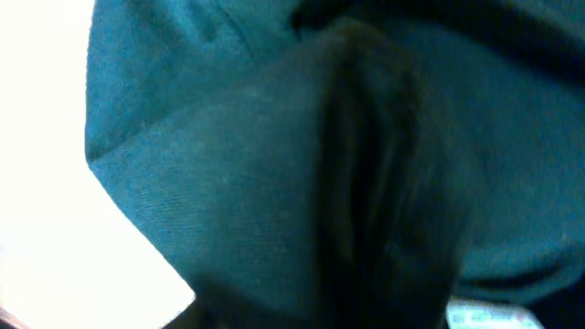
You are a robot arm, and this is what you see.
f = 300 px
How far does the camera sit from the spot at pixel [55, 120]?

21.6cm

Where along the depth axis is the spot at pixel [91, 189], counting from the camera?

23.0cm

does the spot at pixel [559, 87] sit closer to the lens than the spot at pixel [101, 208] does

Yes

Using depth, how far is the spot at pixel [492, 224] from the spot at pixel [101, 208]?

26.4cm

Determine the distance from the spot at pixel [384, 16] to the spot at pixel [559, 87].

8.1cm

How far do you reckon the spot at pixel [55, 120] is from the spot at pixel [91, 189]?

5.7cm

